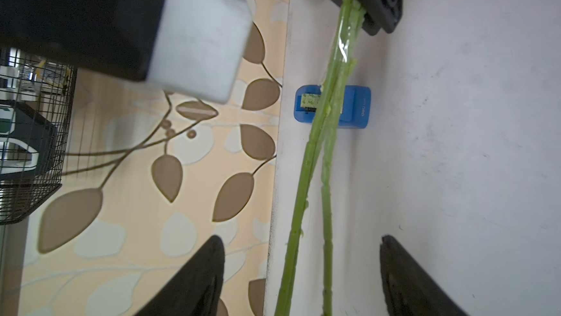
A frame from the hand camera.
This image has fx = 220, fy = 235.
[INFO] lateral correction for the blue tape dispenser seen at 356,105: right
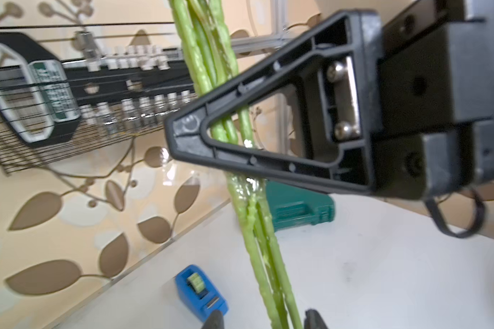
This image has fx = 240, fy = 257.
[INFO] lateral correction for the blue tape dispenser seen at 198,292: left
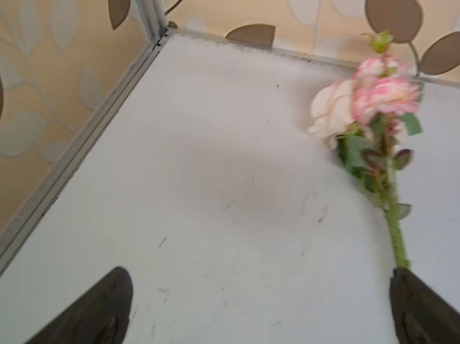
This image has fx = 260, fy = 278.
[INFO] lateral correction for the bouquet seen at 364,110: right
